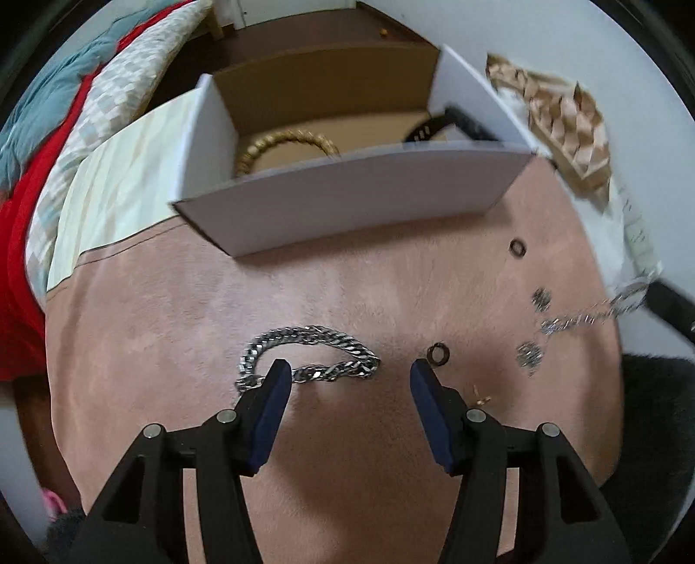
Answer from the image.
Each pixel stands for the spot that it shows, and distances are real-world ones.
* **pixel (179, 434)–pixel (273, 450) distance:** 8.0 cm
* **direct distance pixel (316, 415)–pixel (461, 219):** 15.5 cm
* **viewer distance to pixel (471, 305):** 15.2 cm
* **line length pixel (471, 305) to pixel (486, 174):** 7.9 cm
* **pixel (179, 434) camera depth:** 6.6 cm
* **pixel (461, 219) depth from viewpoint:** 16.6 cm
